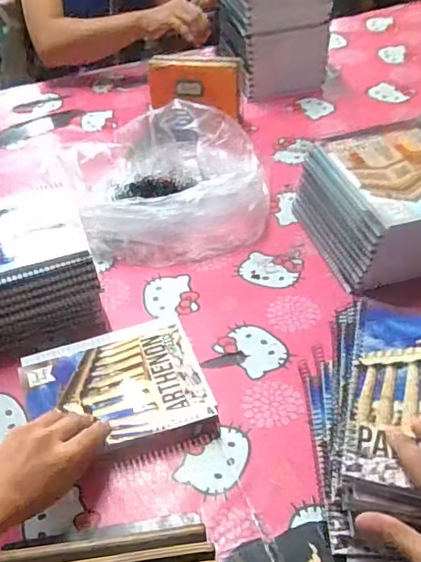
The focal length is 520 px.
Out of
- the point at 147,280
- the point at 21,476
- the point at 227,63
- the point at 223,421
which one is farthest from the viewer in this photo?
the point at 227,63

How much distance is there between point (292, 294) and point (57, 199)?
0.332m

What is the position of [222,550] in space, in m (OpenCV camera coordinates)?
(0.013, 0.254, 0.455)

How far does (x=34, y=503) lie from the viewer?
0.416m

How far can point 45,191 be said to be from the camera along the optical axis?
69.6 centimetres

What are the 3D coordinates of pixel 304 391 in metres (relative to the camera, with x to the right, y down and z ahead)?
(0.106, 0.127, 0.581)

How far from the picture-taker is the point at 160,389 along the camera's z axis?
0.566 metres

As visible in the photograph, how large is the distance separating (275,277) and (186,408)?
257mm

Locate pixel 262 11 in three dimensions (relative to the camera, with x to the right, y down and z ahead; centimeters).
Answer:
(8.5, -45.7, 99.7)

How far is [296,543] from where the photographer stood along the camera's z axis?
18.23 inches

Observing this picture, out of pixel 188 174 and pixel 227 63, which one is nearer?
pixel 188 174

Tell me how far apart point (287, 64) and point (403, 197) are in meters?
0.518

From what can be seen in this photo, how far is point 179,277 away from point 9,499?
401 mm

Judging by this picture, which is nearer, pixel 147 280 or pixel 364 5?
pixel 147 280

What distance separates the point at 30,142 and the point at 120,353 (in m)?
0.603

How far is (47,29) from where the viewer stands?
3.824 ft

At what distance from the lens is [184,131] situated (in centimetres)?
82.9

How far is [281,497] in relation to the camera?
494 mm

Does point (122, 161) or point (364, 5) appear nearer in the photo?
point (122, 161)

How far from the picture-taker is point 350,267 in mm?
695

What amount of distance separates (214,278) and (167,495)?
323 millimetres

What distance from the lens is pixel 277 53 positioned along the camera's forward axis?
1051mm

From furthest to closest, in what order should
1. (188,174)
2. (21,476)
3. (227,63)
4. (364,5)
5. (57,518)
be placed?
1. (364,5)
2. (227,63)
3. (188,174)
4. (57,518)
5. (21,476)
